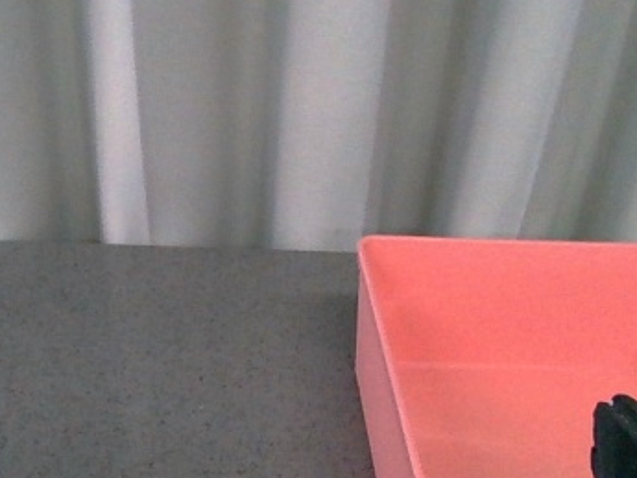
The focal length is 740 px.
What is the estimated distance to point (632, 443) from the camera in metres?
0.096

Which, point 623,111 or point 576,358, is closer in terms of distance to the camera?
point 576,358

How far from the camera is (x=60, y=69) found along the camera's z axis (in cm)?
63.6

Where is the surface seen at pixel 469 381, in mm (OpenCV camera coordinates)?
(107, 102, 545)

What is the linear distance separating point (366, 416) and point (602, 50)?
37.3 cm

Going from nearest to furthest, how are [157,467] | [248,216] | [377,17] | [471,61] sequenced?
[157,467], [377,17], [471,61], [248,216]

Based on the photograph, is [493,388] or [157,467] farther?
[493,388]

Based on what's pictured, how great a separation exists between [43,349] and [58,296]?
71mm

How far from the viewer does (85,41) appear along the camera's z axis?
0.605 metres

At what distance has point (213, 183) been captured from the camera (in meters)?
0.680

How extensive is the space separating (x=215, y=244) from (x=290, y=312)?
150 mm

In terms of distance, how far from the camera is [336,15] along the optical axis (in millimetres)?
592

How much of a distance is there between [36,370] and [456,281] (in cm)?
30.7

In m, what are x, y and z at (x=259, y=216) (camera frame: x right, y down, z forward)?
(-0.058, -0.021, 0.714)

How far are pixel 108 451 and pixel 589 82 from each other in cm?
49.2

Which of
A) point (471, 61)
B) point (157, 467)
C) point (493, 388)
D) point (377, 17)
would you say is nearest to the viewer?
point (157, 467)

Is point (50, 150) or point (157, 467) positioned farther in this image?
point (50, 150)

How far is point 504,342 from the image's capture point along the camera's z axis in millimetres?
558

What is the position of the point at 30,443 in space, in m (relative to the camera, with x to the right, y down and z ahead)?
(-0.185, 0.133, 0.451)

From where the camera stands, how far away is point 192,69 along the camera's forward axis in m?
0.611

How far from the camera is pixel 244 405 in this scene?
50.1 centimetres

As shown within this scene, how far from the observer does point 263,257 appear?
26.44 inches

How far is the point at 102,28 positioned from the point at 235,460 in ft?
1.163
